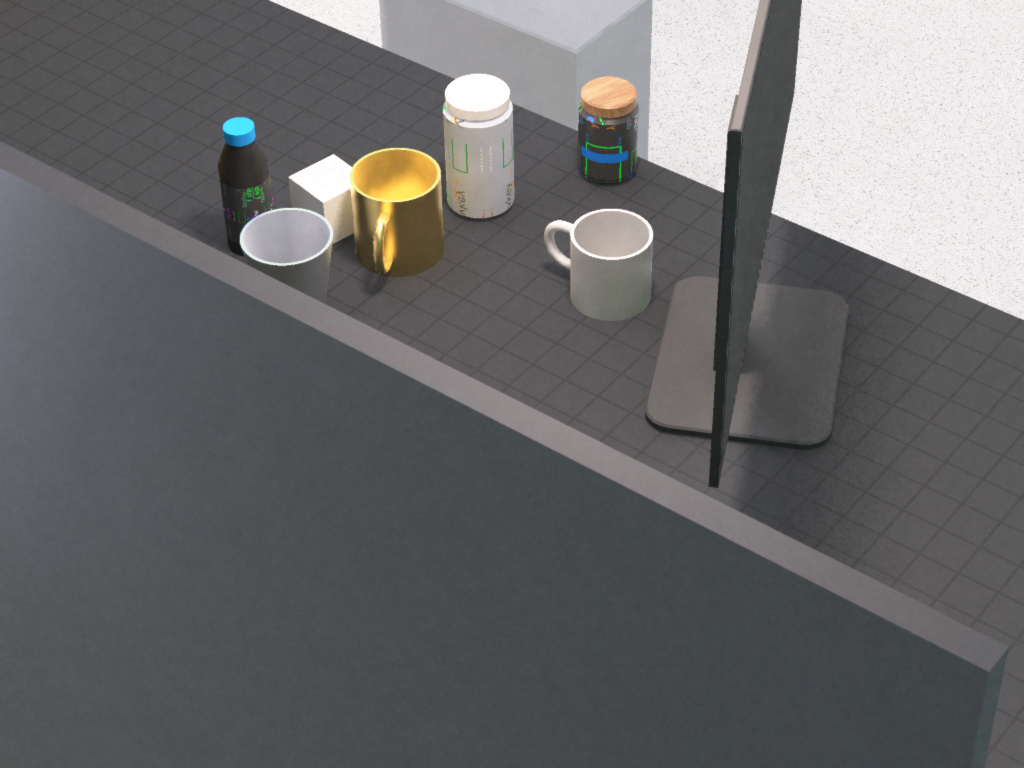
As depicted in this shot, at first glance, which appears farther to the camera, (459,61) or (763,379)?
(459,61)

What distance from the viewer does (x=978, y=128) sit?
386.3 centimetres

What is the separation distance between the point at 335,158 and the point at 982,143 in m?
1.909

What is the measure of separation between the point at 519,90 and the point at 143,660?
2030mm

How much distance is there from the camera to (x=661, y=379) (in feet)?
6.651

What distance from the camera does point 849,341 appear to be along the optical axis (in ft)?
6.818

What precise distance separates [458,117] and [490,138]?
38 mm

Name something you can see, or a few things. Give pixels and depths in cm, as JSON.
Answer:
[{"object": "jar", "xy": [608, 130], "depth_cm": 221.7}, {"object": "monitor", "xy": [782, 317], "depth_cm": 209.0}]

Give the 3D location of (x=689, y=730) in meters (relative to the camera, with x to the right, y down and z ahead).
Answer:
(0.101, 0.197, 1.249)

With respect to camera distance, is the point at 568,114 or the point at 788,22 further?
the point at 568,114

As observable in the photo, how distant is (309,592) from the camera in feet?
4.708

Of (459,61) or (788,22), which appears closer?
(788,22)

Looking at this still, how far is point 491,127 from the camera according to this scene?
2.149 m

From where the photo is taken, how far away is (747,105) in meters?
1.567

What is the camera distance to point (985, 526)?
1894 mm

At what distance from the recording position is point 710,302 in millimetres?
2109

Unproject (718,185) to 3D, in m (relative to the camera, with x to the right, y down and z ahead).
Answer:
(0.353, -0.339, 3.751)

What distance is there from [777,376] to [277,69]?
0.735 m
